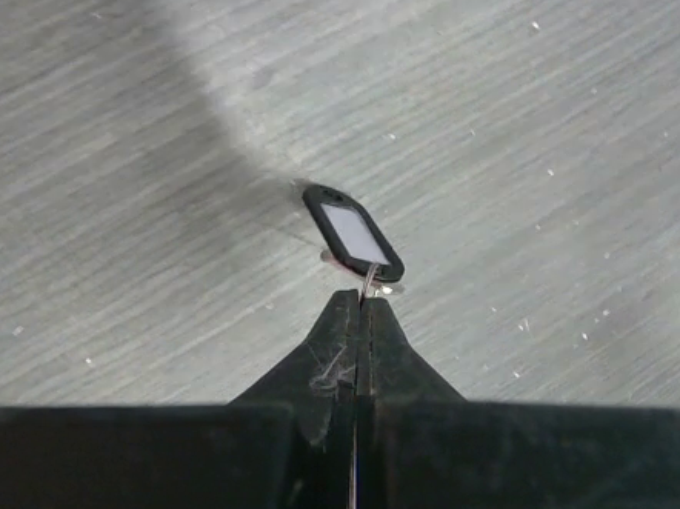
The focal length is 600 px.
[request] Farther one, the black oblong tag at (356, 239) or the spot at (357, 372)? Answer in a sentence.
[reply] When the black oblong tag at (356, 239) and the spot at (357, 372) are compared by camera distance, the farther is the black oblong tag at (356, 239).
